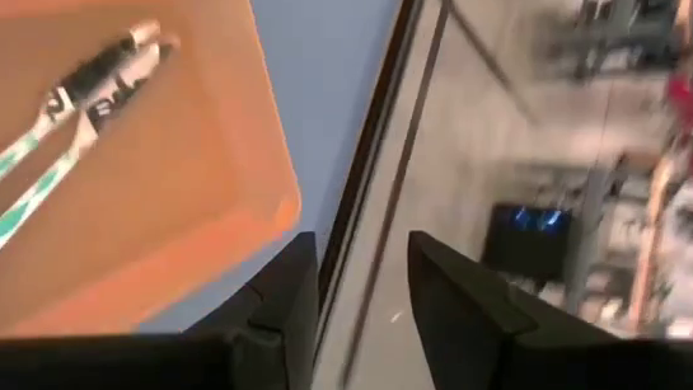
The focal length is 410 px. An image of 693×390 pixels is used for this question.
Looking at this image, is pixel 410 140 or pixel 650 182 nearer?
pixel 410 140

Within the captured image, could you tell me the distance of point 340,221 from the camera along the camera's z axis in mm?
439

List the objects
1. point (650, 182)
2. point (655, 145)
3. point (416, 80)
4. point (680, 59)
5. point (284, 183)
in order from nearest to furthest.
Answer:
point (284, 183), point (416, 80), point (650, 182), point (680, 59), point (655, 145)

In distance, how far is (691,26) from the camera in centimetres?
274.4

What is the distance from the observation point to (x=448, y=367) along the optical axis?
0.082 meters

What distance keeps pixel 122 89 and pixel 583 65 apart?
3756 millimetres

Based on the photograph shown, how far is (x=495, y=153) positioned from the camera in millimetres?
2759

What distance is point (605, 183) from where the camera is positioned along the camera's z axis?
2.573 metres

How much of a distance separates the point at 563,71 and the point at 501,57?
118.0 centimetres

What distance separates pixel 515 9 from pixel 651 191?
141.5 centimetres

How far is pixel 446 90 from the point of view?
2222 millimetres

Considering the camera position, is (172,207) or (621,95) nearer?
(172,207)

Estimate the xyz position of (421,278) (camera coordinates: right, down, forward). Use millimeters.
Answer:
(16, 19, 93)

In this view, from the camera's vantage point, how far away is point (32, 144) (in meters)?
0.228

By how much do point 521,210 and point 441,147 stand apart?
2.556 feet

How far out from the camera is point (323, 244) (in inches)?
16.93

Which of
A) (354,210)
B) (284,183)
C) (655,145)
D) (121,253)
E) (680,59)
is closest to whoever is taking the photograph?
(121,253)

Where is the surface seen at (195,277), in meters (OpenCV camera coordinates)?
(-0.099, 0.054, 0.265)

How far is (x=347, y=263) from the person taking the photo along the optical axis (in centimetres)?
44.7

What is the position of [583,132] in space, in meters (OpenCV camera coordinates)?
(2.146, -0.571, 3.856)

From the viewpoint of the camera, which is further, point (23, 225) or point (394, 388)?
point (394, 388)

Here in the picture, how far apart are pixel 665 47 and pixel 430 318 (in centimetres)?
365.7

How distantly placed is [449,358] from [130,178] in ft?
0.856
